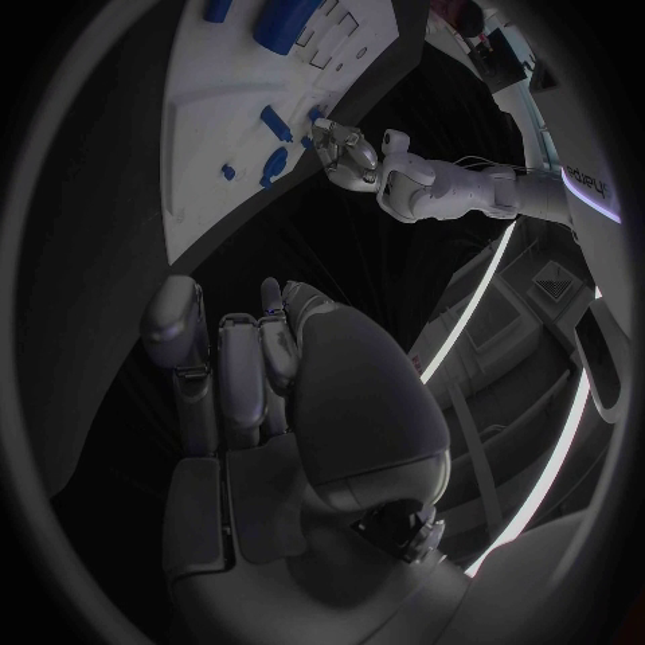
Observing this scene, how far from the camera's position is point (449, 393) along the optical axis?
182.8 centimetres

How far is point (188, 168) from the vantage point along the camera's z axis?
0.105 meters

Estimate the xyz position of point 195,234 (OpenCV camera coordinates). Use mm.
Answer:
(-155, -89, 191)

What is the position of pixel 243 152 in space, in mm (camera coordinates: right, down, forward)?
(-81, -150, 159)

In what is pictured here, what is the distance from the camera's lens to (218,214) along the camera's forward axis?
0.706ft

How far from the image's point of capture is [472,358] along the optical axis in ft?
5.800

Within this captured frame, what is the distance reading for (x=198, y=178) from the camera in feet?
0.406

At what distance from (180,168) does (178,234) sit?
7.6cm

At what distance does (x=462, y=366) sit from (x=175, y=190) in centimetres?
263.7

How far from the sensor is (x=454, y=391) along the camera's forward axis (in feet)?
5.833

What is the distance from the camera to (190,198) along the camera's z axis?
13.4 centimetres

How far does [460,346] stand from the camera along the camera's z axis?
1888mm

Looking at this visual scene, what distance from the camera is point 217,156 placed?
4.96 inches

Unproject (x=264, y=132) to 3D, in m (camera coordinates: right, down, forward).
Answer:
(-0.061, -0.173, 0.160)
